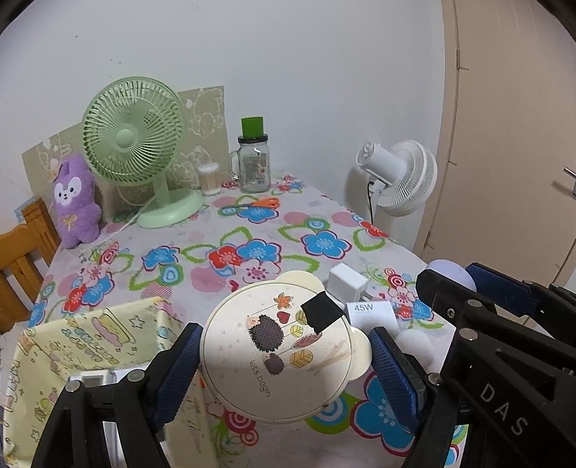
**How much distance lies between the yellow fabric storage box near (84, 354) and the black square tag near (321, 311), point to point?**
about 24.3 cm

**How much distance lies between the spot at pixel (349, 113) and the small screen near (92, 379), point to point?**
about 93.7 cm

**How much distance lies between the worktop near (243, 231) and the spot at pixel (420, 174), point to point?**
about 57.8 cm

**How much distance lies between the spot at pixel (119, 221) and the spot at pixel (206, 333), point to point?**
about 57.2 cm

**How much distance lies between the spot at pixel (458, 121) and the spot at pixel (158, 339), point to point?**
about 132.6 cm

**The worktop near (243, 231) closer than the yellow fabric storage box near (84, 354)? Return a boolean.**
false

